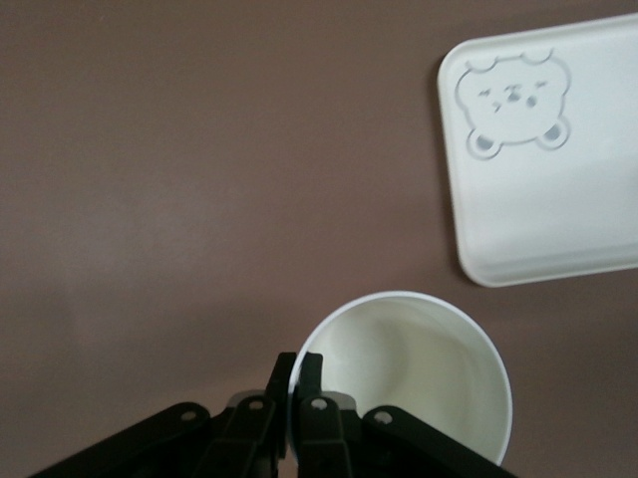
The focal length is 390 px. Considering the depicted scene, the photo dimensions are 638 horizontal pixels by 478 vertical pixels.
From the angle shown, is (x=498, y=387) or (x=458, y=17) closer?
(x=498, y=387)

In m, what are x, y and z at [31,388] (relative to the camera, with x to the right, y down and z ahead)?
(-0.291, 0.146, 0.383)

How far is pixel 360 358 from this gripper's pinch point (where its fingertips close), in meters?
0.06

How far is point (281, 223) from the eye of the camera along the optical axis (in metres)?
0.36

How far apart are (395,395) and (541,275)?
224mm

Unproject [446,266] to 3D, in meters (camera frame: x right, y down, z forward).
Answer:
(0.117, 0.022, 0.363)

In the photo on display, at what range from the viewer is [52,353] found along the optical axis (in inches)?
14.95

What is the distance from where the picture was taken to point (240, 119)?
0.36 meters

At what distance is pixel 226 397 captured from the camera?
1.239ft

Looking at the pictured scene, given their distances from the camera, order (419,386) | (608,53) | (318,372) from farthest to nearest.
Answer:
(608,53) > (419,386) > (318,372)

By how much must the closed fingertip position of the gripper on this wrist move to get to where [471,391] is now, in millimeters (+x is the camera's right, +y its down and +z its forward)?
(78, 5, 10)

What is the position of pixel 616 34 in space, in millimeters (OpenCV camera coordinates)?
(263, -187, 344)

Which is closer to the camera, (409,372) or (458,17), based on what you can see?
(409,372)

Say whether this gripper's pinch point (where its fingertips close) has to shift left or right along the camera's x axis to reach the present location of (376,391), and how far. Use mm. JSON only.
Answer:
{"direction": "right", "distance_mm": 40}

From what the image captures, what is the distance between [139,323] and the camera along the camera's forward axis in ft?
1.23

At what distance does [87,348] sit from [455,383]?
35.5 centimetres

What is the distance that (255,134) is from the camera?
14.17 inches

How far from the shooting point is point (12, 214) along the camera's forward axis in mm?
371

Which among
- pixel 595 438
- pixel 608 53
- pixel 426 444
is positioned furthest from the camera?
pixel 595 438

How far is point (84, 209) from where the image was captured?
36.9 centimetres

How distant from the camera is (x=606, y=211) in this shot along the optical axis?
0.35 meters

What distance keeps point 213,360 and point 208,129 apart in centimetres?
22.2

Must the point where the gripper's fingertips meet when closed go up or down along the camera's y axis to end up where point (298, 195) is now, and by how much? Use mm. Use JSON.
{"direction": "up", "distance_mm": 107}

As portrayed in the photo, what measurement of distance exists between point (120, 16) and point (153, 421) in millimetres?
386

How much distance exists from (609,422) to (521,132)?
290mm

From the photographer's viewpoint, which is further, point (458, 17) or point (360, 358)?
point (458, 17)

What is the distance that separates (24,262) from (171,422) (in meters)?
0.37
